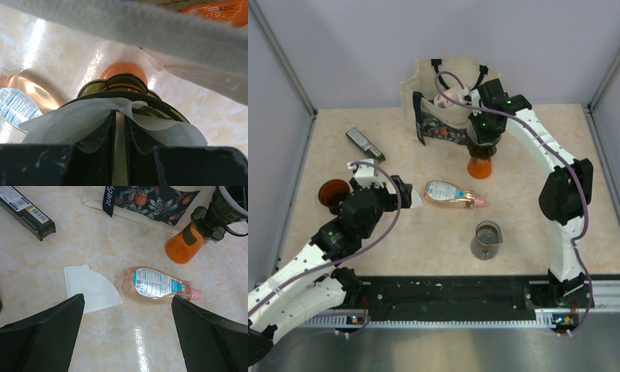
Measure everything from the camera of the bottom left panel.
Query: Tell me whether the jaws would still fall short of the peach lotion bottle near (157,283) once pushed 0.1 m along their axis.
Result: yes
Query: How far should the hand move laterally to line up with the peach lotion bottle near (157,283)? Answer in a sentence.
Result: Seen from the wrist camera, the peach lotion bottle near (157,283) is offset from the fingertips by 7 cm to the right.
